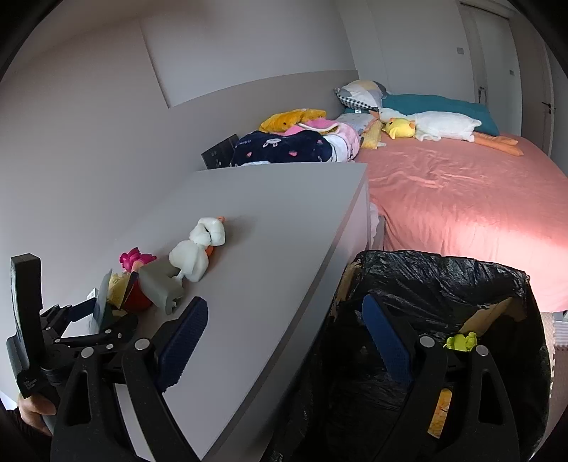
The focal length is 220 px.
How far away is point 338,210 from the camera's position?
10.59 inches

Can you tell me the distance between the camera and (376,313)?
94 mm

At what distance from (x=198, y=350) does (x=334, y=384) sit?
28.9 centimetres

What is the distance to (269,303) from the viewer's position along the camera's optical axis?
0.19 m

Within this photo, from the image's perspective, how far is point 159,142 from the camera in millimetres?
475

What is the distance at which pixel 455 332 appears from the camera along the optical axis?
313mm

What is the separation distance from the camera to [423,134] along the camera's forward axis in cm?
105.9

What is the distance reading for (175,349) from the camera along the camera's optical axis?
2.89 inches

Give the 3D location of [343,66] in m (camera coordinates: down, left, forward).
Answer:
(-1.714, -0.565, 1.588)

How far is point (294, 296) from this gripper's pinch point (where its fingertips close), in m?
0.07

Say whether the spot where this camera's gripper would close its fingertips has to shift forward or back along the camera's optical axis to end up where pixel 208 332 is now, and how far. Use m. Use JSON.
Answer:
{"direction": "forward", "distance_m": 0.053}

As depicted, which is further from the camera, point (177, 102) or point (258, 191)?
point (177, 102)

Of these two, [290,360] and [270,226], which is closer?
[290,360]

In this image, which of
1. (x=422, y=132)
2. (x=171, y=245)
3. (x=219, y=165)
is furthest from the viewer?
(x=422, y=132)

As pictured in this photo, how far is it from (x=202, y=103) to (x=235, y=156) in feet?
0.71

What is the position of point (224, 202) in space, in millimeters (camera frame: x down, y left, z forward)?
(-65, 109, 369)

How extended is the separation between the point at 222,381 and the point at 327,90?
5.600 feet

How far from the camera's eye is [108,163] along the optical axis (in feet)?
1.20

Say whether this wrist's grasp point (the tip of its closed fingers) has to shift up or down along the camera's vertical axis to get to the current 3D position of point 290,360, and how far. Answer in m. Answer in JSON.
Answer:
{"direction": "down", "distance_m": 0.077}

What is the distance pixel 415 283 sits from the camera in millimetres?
293

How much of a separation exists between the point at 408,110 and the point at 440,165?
74.5 centimetres

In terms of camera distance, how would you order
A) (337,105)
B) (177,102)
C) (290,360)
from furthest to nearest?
(337,105) → (177,102) → (290,360)

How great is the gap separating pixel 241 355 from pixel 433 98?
6.605 ft

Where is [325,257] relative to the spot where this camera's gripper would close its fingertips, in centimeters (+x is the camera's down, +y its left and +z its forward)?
(-1.9, -3.8, 9.0)

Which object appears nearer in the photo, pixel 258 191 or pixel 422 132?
pixel 258 191

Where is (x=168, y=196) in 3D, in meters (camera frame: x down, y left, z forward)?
(-0.115, 0.313, 0.506)

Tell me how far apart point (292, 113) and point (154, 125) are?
1.608 feet
